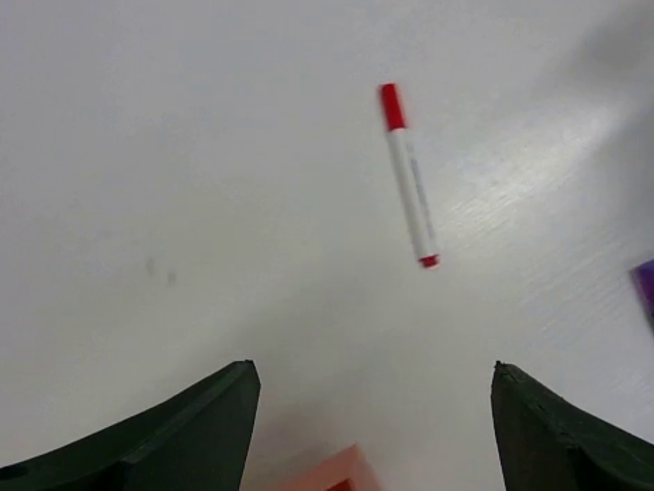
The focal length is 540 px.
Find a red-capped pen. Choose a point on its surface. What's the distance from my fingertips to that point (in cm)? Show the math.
Where the fingertips would meet: at (369, 373), depth ≈ 14.9 cm
Red-capped pen: at (407, 174), depth ≈ 36.3 cm
Ahead = object depth − fingertip depth = 36.3 − 14.9 = 21.4 cm
Right of the fingertips ≈ 1.6 cm
Down from the fingertips ≈ -10.6 cm
Total distance = √(ahead² + right² + down²) = √(21.4² + 1.6² + (-10.6)²) = 23.9 cm
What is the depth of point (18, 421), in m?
0.39
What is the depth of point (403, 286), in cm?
37.2
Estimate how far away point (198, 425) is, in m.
0.11
